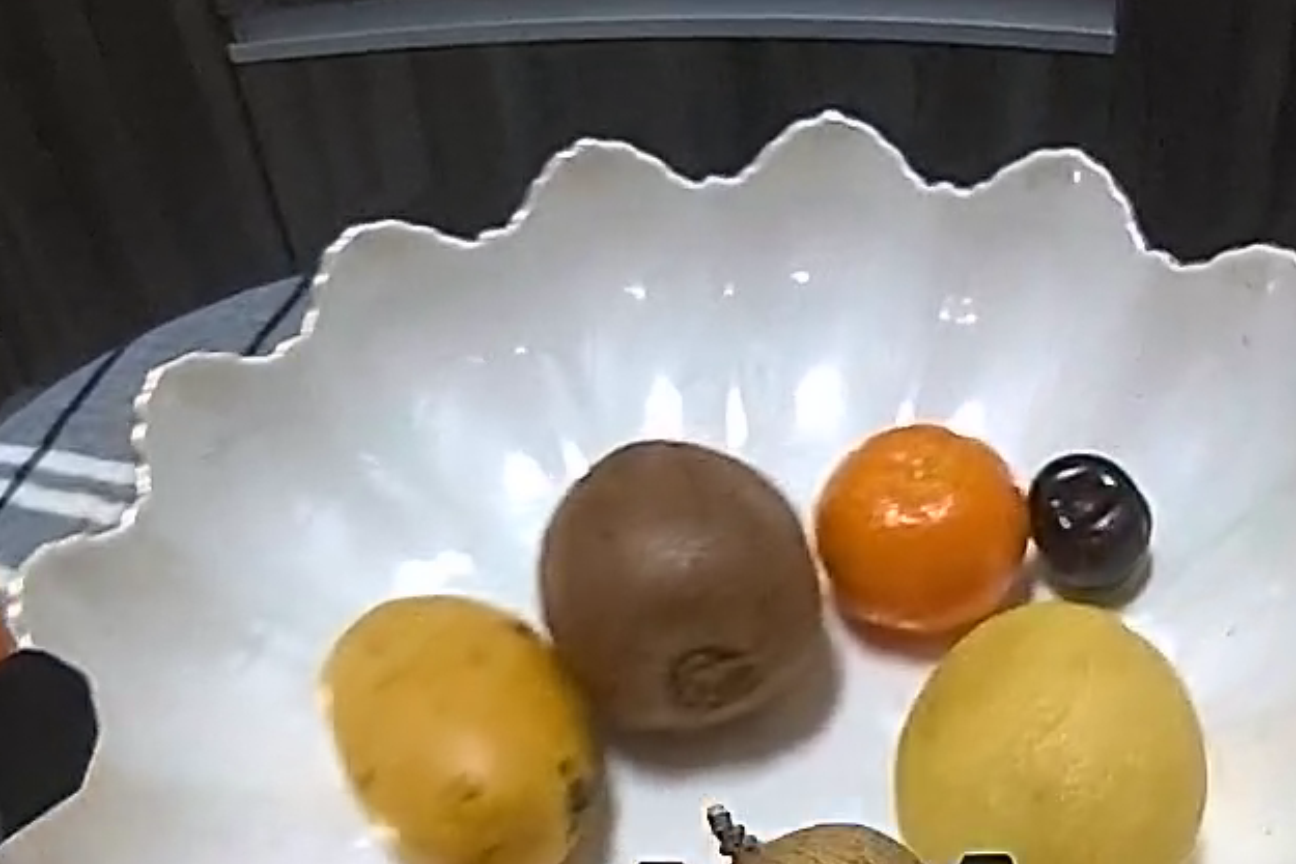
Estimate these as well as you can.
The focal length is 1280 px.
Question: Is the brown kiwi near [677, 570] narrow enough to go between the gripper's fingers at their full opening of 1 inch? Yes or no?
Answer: No

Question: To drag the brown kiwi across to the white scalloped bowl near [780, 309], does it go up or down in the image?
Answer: Up

